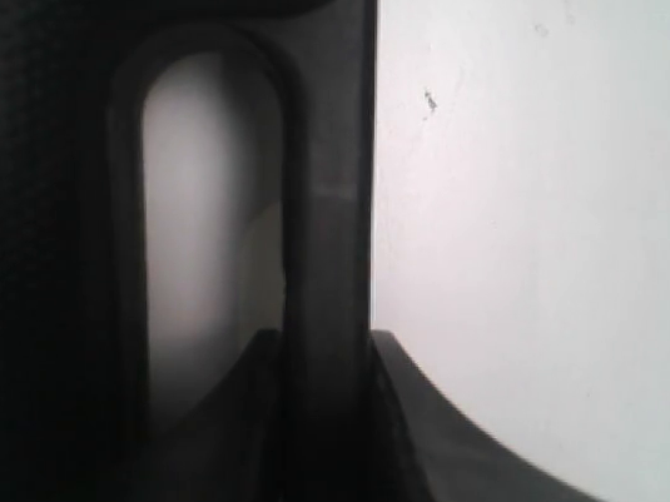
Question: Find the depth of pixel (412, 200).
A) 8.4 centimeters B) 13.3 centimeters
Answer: B

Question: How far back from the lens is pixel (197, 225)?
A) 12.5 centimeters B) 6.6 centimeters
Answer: A

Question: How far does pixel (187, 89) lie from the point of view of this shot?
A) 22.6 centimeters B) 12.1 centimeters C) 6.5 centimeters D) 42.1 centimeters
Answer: B

